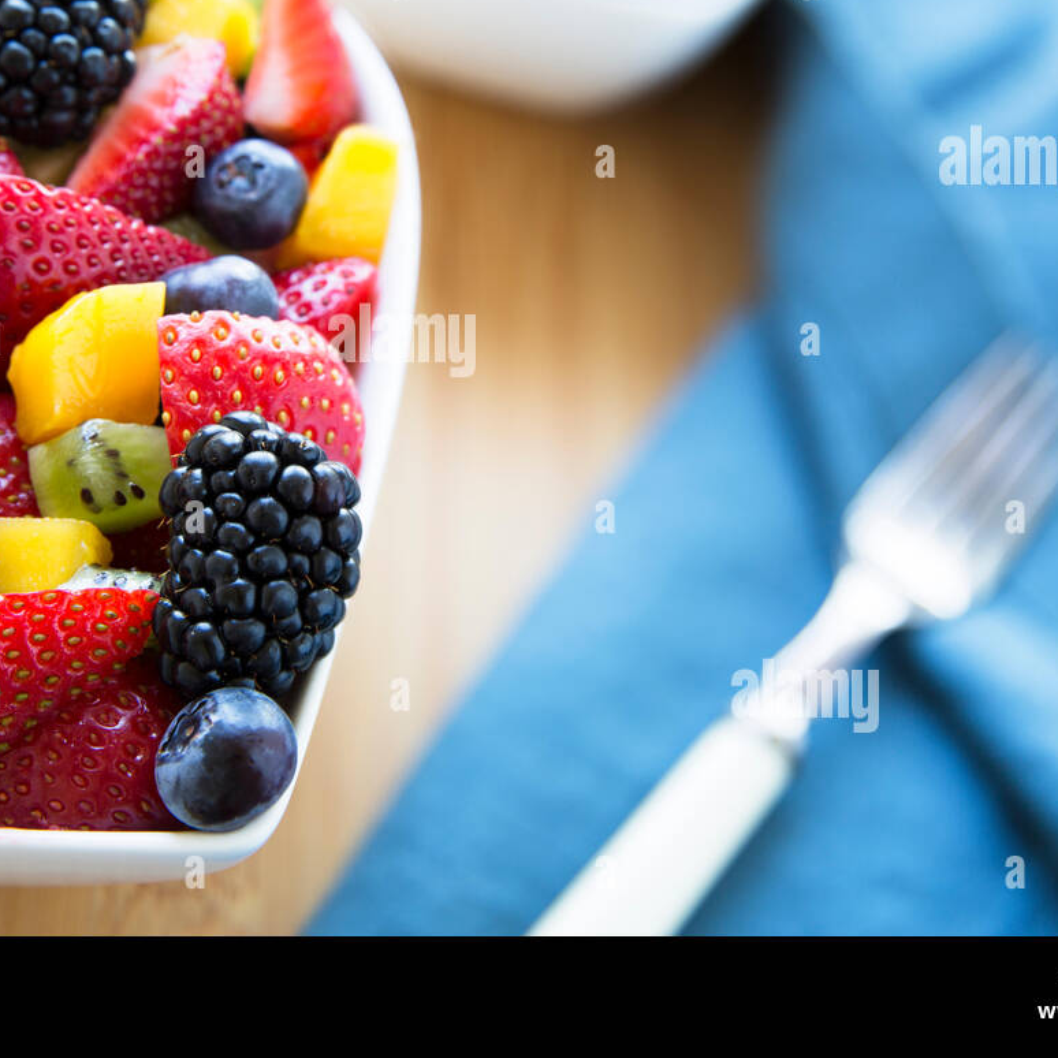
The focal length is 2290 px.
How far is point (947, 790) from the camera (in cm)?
31.2
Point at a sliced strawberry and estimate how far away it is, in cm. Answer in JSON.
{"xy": [52, 770], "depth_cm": 25.4}
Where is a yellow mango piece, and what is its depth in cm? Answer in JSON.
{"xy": [89, 361], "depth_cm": 26.4}
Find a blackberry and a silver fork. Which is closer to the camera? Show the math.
Blackberry: pixel (254, 559), depth ≈ 24.6 cm
Silver fork: pixel (874, 595), depth ≈ 32.1 cm
Compare the depths: 24.6 < 32.1
Closer: blackberry
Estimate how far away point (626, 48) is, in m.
0.36
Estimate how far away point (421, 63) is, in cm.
38.1
